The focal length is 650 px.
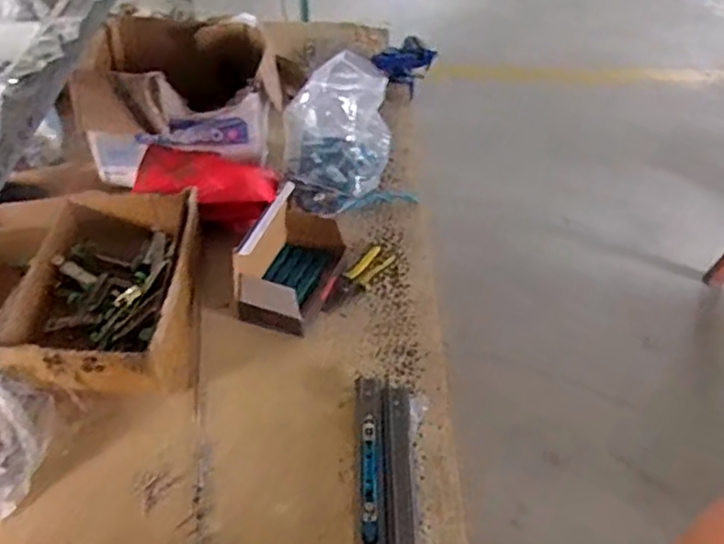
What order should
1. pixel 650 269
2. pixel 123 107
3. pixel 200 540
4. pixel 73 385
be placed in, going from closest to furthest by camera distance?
pixel 200 540 → pixel 73 385 → pixel 123 107 → pixel 650 269

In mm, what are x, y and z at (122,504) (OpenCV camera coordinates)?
(-293, 285, 801)

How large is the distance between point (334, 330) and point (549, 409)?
4.410 feet

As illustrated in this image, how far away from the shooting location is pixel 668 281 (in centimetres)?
231.3

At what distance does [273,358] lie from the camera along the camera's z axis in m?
0.96

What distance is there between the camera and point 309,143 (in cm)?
115.4

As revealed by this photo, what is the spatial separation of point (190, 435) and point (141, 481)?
0.276 ft

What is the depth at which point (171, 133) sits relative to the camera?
45.15 inches

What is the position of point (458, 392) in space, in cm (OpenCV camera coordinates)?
(30.1, 37.6, 203.4)

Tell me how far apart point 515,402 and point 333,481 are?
1.38 m

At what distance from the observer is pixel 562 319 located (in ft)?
7.38

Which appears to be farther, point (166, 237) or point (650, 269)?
point (650, 269)

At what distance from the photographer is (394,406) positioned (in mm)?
896

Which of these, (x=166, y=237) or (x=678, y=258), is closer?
(x=166, y=237)

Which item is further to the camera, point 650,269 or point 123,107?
point 650,269

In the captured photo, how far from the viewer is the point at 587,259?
7.627 ft

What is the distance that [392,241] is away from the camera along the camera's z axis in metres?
1.16

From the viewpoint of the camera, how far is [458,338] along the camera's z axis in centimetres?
211.5

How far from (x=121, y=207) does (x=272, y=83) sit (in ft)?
1.20

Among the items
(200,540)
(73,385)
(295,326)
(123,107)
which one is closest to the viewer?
(200,540)

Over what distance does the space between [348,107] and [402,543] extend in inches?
25.57

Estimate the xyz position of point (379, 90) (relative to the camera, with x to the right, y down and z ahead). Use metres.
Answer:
(0.031, -0.311, 1.119)

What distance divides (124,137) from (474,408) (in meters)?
1.31
